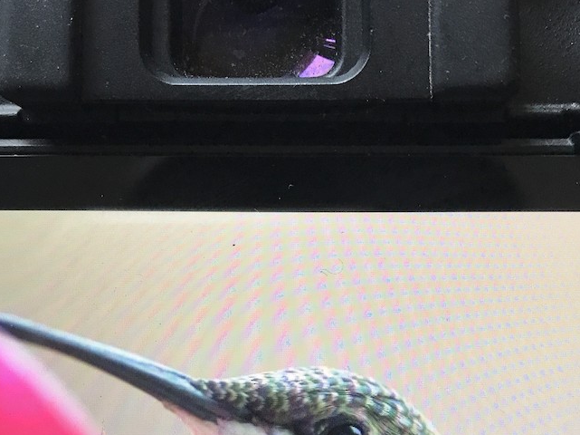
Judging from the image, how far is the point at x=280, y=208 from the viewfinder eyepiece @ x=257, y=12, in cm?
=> 1.8 cm.
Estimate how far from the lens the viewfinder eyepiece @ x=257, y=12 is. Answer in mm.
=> 102 mm.
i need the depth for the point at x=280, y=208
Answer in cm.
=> 10.2 cm.
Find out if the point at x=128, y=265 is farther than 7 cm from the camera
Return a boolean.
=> True
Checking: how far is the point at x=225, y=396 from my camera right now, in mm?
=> 103 mm.
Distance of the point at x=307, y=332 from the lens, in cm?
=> 10.2 cm.
